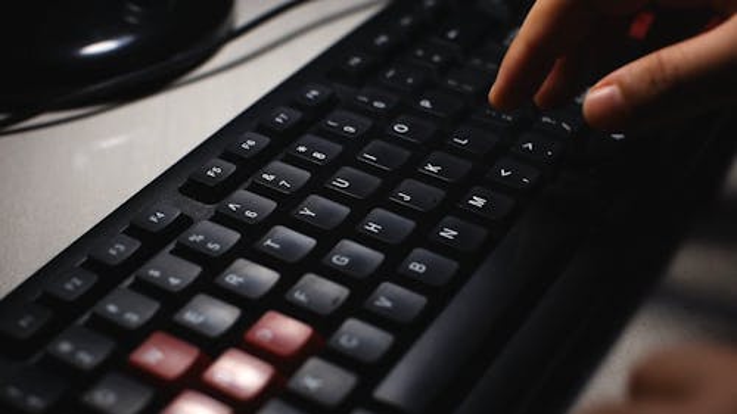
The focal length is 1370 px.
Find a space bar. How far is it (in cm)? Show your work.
Location: (475, 313)
Edges: (391, 405), (559, 220)
Apparent span = sqrt((559 - 391)^2 + (405 - 220)^2) = 250 px
Real span: about 6.1 cm
Depth = focal length * real span / apparent span = 1370 * 6.1 / 250 = 33.4 cm
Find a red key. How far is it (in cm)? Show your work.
Location: (239, 376)
Edges: (205, 372), (274, 379)
Apparent span = sqrt((274 - 205)^2 + (379 - 372)^2) = 69 px
Real span: about 1.6 cm
Depth = focal length * real span / apparent span = 1370 * 1.6 / 69 = 31.8 cm
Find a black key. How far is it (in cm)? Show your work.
Location: (322, 383)
Edges: (291, 379), (354, 386)
Apparent span = sqrt((354 - 291)^2 + (386 - 379)^2) = 63 px
Real span: about 1.4 cm
Depth = focal length * real span / apparent span = 1370 * 1.4 / 63 = 30.4 cm
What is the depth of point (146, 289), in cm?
32.8
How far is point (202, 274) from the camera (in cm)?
33.3
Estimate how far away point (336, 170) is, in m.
0.371
